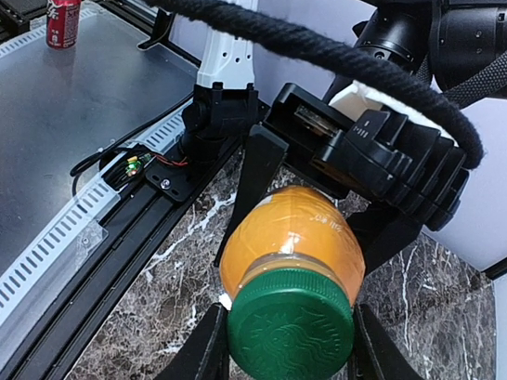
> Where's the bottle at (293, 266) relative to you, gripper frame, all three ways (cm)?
Right by 0.1 cm / up by 2.1 cm / forward by 0.4 cm
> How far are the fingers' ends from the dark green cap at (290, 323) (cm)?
~1.8 cm
